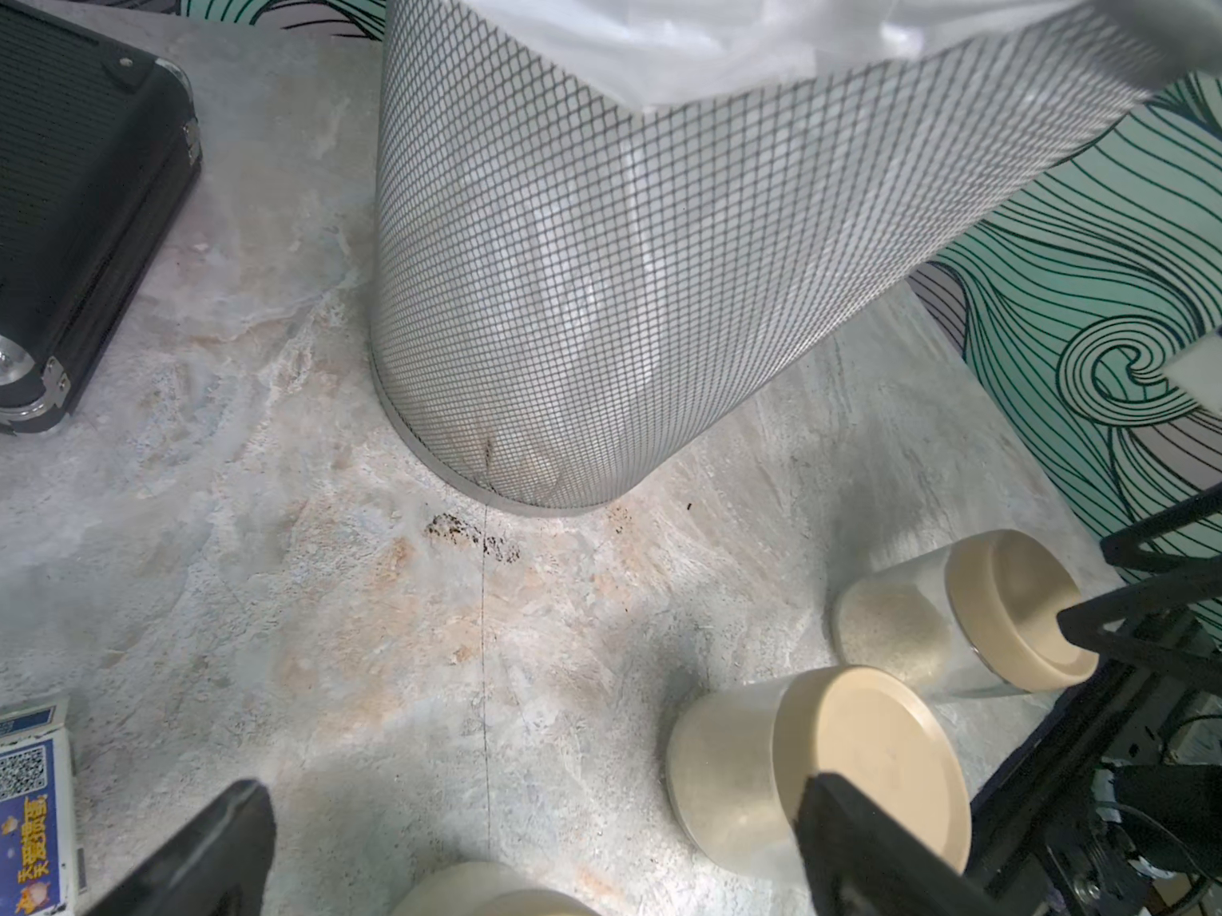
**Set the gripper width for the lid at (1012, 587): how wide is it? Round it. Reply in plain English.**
I'd estimate 7 centimeters.

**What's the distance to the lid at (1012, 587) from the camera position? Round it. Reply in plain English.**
30 centimeters from the camera.

